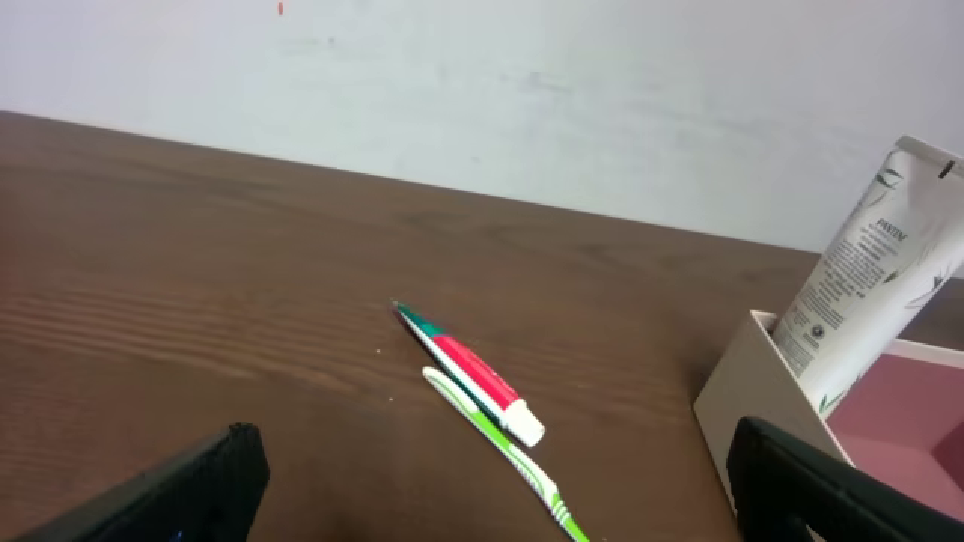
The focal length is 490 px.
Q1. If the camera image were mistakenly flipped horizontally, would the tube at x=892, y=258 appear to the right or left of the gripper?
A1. left

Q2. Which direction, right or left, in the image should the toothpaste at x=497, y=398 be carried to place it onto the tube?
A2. right

